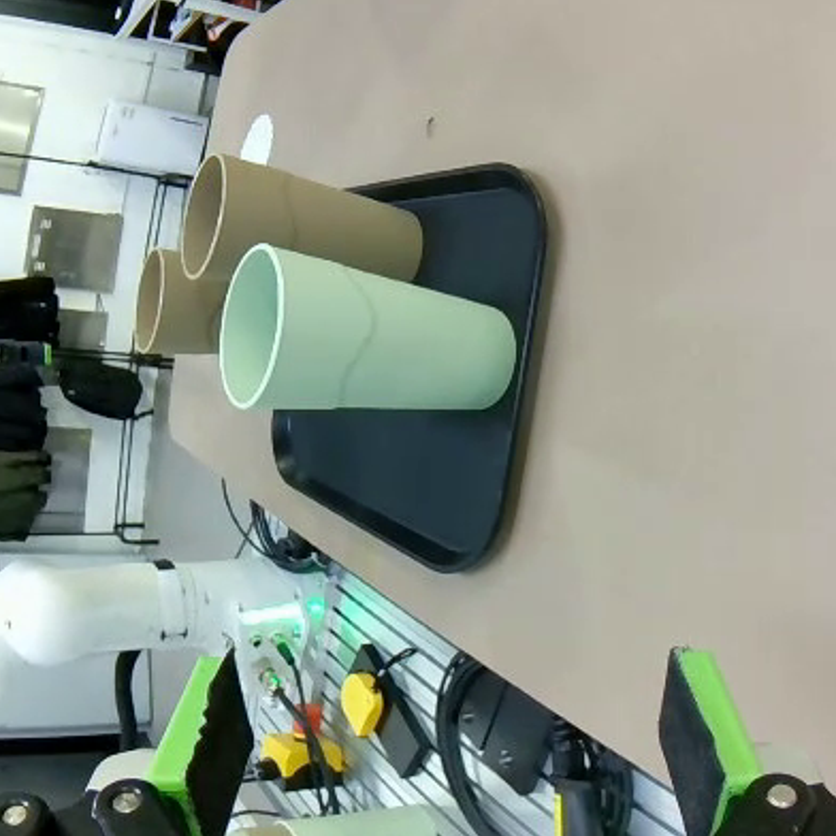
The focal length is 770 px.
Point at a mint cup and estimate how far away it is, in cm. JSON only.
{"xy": [370, 357], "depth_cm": 39.8}
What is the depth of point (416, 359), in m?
0.418
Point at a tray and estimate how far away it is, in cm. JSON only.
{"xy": [453, 474], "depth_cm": 51.1}
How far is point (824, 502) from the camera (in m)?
0.299
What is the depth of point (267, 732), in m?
0.979
